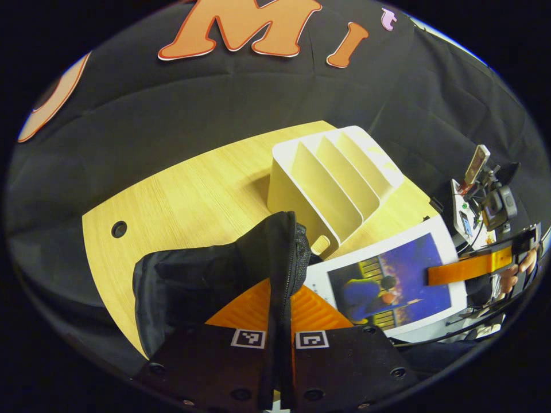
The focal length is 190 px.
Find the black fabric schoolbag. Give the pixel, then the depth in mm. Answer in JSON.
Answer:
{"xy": [199, 281], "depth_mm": 303}

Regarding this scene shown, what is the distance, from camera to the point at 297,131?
72.3 cm

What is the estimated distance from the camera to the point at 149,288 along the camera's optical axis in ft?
0.87

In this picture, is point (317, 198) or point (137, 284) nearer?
point (137, 284)

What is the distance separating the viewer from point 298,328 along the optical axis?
72mm

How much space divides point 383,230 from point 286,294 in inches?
19.30

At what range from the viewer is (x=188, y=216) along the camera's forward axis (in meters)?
0.43

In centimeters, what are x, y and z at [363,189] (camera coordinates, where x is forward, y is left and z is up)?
(40.1, -20.8, 4.7)

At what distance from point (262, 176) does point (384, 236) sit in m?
0.42

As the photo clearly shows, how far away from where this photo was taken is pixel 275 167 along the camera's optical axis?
0.35 meters

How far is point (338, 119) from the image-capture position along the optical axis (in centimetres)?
82.8

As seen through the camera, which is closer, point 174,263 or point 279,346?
point 279,346

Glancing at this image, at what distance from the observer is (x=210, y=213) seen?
0.45 meters

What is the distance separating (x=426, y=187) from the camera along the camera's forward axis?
96.2 centimetres

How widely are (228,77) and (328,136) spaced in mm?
315

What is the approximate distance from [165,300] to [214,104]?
0.54 meters

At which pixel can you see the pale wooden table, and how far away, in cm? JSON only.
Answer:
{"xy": [187, 189], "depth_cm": 48.2}

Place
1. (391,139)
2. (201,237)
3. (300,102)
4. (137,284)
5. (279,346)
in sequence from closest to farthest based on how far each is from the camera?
(279,346) < (137,284) < (201,237) < (300,102) < (391,139)

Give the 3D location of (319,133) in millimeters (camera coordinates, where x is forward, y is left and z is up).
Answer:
(399, -104, 198)
